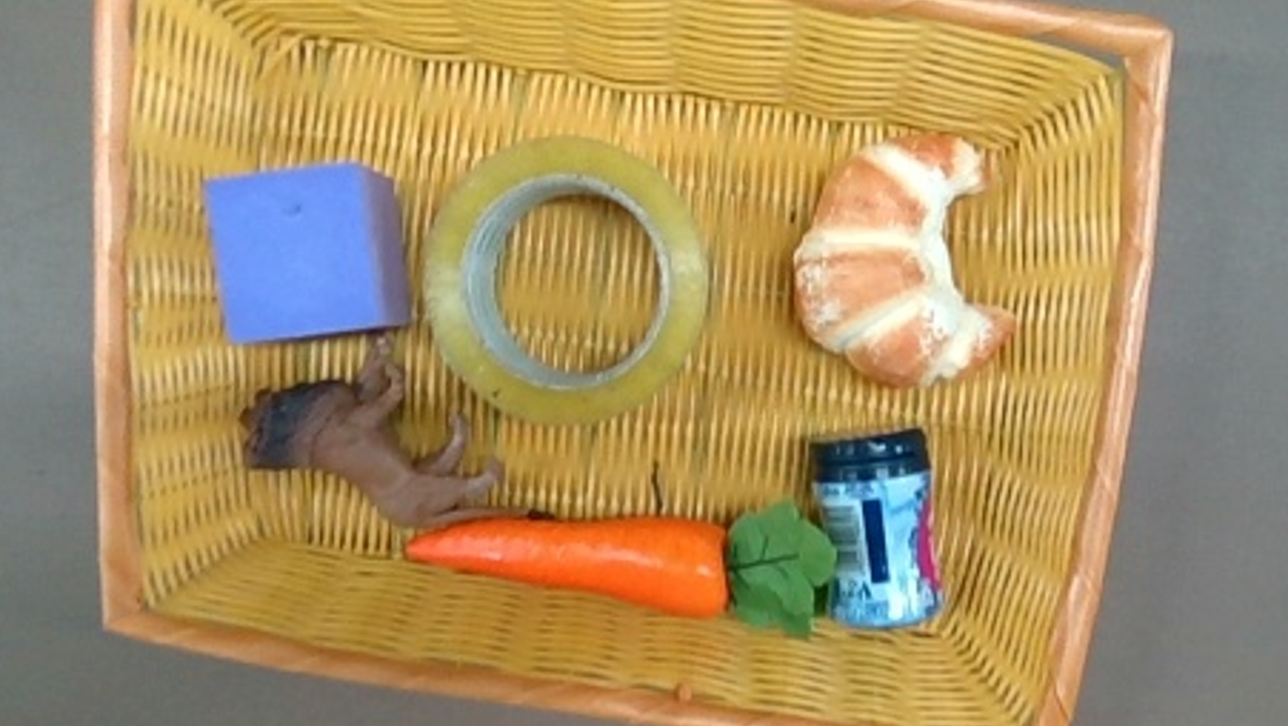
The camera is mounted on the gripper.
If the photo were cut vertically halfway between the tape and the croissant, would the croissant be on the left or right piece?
right
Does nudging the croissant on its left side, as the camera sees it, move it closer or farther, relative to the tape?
farther
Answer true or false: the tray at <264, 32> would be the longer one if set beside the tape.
true
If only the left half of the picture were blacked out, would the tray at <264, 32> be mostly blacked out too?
yes
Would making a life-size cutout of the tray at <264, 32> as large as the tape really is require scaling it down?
yes
